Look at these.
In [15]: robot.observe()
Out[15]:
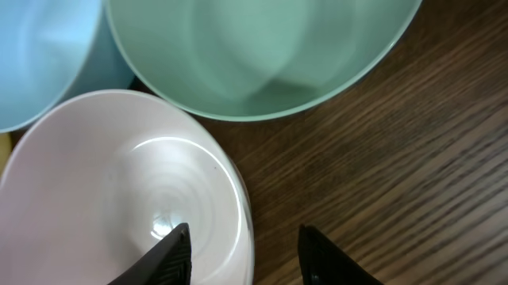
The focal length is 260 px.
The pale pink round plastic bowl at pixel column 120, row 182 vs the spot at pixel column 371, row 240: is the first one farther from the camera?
Yes
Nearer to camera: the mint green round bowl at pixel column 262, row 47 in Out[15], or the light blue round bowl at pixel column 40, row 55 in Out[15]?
The mint green round bowl
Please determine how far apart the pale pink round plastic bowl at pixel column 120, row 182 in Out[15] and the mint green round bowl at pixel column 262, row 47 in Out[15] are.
0.113 m
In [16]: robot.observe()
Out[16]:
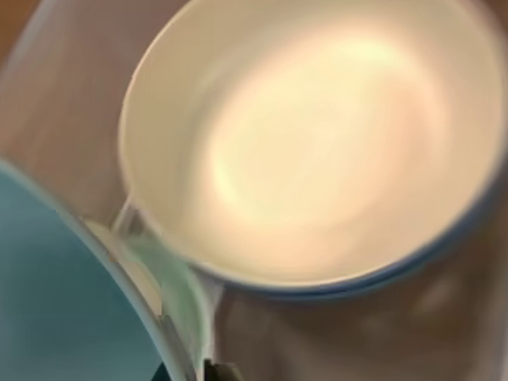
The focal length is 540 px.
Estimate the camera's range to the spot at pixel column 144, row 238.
0.358 m
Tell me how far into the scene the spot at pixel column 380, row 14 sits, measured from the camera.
0.312 m
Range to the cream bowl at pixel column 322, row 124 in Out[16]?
0.322 m
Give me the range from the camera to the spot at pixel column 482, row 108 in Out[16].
0.268 m
